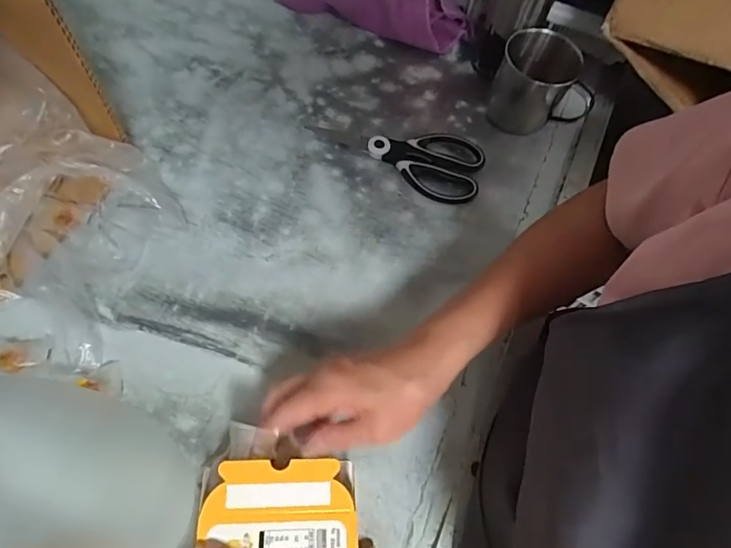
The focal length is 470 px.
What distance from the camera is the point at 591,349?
261 millimetres

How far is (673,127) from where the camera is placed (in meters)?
0.31

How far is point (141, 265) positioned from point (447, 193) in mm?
309

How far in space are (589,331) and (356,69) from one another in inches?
17.40

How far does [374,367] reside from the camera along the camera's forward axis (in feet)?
1.06

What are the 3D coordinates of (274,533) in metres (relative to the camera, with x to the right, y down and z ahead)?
(-0.061, 0.171, 0.320)

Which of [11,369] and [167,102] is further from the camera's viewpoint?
[167,102]

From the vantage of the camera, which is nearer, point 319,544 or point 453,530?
point 319,544

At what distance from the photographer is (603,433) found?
240 millimetres

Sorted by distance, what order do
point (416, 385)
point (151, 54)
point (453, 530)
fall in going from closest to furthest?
point (416, 385) < point (453, 530) < point (151, 54)

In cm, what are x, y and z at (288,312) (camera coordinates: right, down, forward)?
(-6.9, 3.4, 42.4)

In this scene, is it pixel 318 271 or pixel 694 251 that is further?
pixel 318 271

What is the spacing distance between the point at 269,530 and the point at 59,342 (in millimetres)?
238

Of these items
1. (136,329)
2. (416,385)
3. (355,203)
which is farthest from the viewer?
(355,203)

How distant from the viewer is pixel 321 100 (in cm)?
54.3

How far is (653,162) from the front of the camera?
1.014 feet

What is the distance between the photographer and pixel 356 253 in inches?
17.96

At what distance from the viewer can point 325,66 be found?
57.4cm

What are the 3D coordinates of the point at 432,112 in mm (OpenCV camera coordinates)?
(78, -190, 545)

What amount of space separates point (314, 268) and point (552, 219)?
0.21 meters

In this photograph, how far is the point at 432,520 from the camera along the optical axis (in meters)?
0.37

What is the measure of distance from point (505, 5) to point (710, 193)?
0.35 metres
